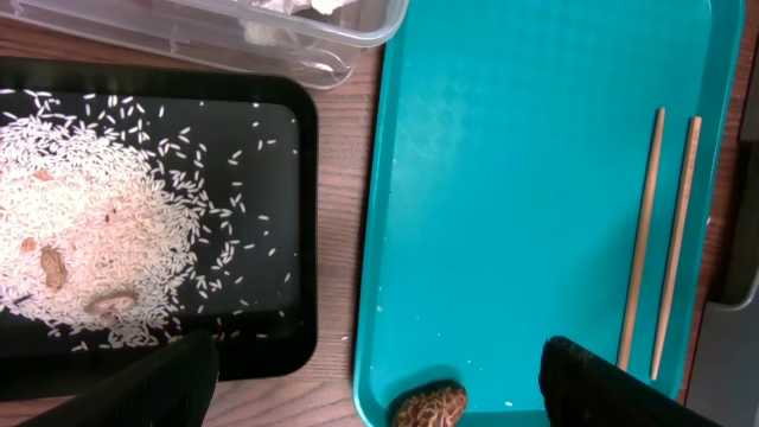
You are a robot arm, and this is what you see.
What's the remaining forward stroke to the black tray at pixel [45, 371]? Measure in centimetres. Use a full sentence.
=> Projected onto the approach axis, the distance from the fingertips to the black tray at pixel [45, 371] comes to 10.1 centimetres.
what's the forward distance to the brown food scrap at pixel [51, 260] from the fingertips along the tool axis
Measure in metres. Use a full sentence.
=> Only counting the approach direction, the brown food scrap at pixel [51, 260] is forward of the fingertip plane by 0.128 metres.
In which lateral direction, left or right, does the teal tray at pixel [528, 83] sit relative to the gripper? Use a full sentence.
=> In the photo, the teal tray at pixel [528, 83] is found to the right of the gripper.
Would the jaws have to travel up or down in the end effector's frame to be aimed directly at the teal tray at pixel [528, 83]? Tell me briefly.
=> Move the gripper up.
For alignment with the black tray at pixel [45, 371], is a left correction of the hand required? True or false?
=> True
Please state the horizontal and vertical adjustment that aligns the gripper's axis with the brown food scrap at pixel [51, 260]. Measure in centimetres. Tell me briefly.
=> Go 20.4 centimetres to the left and 5.7 centimetres down.
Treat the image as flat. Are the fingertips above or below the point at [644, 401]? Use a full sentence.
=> In the image, the fingertips are above the point at [644, 401].
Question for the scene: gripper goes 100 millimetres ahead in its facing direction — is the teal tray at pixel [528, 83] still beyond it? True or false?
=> True
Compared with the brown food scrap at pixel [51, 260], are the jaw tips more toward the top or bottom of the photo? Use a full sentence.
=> The jaw tips are nearer the bottom of the photo than the brown food scrap at pixel [51, 260].
